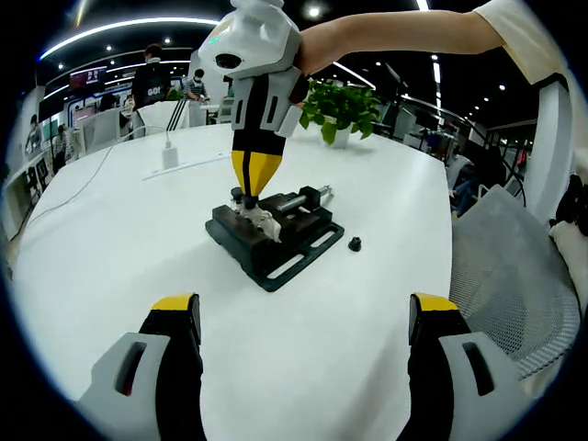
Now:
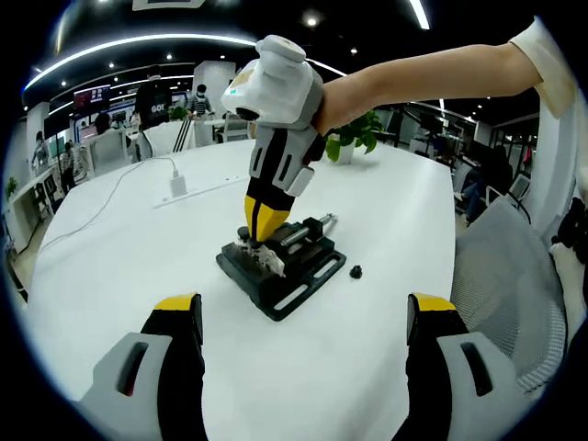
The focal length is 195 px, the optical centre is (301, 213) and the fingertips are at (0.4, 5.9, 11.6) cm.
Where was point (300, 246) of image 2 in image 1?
[295, 216]
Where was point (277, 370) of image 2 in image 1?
[271, 348]
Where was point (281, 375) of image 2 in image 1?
[275, 354]
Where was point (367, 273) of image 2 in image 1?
[366, 246]
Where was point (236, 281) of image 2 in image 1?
[226, 248]
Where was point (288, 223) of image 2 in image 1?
[283, 194]
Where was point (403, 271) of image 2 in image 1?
[402, 249]
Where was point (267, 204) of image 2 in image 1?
[258, 150]
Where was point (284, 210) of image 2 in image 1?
[276, 155]
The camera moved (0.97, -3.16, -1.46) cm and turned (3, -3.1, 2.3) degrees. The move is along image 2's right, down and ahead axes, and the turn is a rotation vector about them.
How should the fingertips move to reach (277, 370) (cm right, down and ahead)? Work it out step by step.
Match in image 1: (271, 348)
Lens distortion: too large to triangulate
Depth by eye: about 14.0 cm
Right of the camera: about -2.3 cm
Down from the camera: about 15.0 cm
From the fingertips = (right, down, depth) - fingertips = (-2.3, 15.0, 14.0) - (0.4, 5.9, 11.6) = (-2.7, 9.1, 2.4) cm
Between the fingers? no
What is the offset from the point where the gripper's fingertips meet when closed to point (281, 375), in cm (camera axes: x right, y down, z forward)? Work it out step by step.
Match in image 1: (275, 354)
Lens distortion: too large to triangulate
Depth by eye: about 13.6 cm
Right of the camera: about -1.9 cm
Down from the camera: about 15.3 cm
From the fingertips = (right, down, depth) - fingertips = (-1.9, 15.3, 13.6) - (0.4, 5.9, 11.6) = (-2.3, 9.4, 2.0) cm
Between the fingers? no
